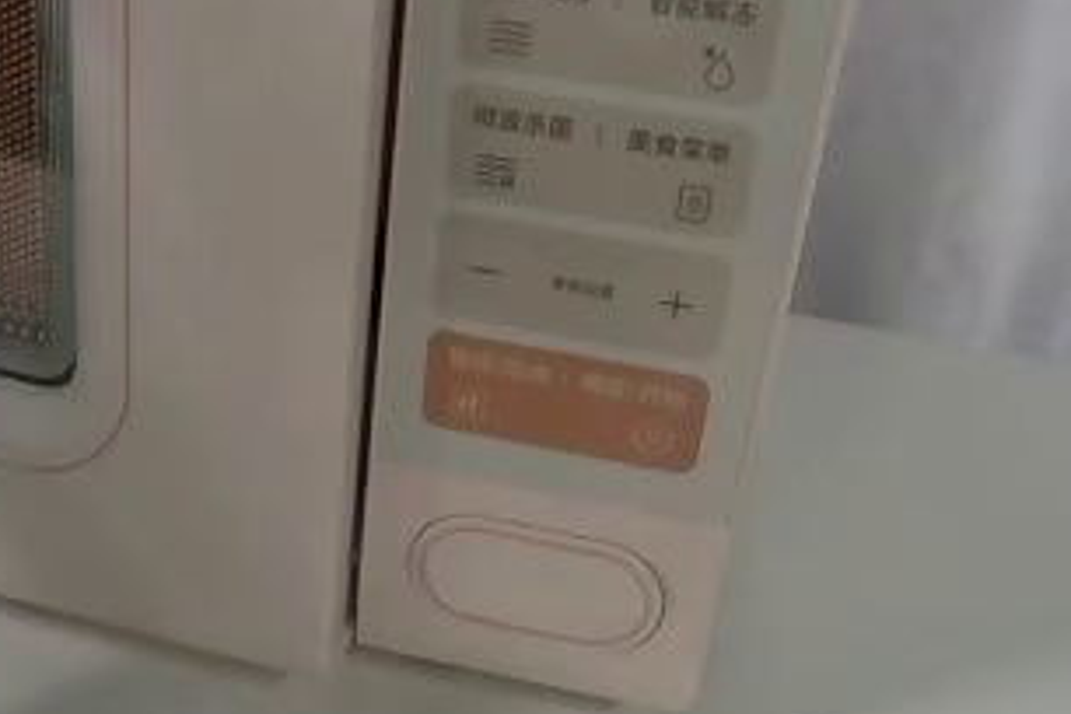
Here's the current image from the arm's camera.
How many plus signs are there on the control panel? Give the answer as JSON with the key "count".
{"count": 1}
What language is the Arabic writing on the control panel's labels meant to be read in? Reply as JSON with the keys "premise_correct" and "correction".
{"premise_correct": false, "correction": "The writing on the labels is Chinese, not Arabic."}
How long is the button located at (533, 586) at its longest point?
The real-world length of the button located at (533, 586) comes to approximately 0.058 m.
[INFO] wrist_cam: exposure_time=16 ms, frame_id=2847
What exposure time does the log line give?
16 ms
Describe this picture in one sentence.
A blurry, tilted close-up shows the lower front of a pale microwave, with part of its door on the left and a control panel with Chinese labels on the right.
